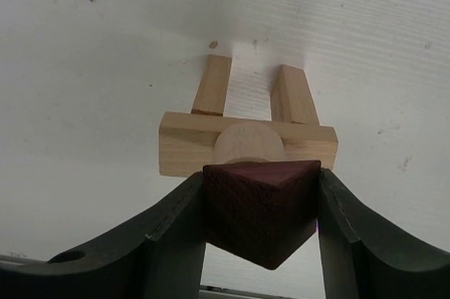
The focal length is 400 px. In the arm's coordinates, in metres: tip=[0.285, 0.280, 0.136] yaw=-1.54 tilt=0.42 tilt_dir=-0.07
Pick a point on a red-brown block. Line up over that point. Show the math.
Red-brown block: at (260, 209)
Where the gripper would land: (263, 178)
Error right in the picture ≈ -0.001 m
Error up in the picture ≈ 0.006 m (measured in the arm's xy plane; from this camera angle, the point appears below the landing spot)
Picture right, in the arm's axes = (cos(yaw), sin(yaw)) = (cos(-1.54), sin(-1.54)) = (0.031, -1.000)
Picture up, in the arm's axes = (-sin(yaw), cos(yaw)) = (1.000, 0.031)
Move = error right × picture right + error up × picture up = -0.001 × (0.031, -1.000) + 0.006 × (1.000, 0.031) = (0.006, 0.001) m
Goal = tip + move = (0.285, 0.280) + (0.006, 0.001) = (0.291, 0.281) m
Length of the move = √(0.006² + 0.001²) = 0.006 m
Lined up before moving (within 0.02 m)? 0.006 < 0.02, so yes
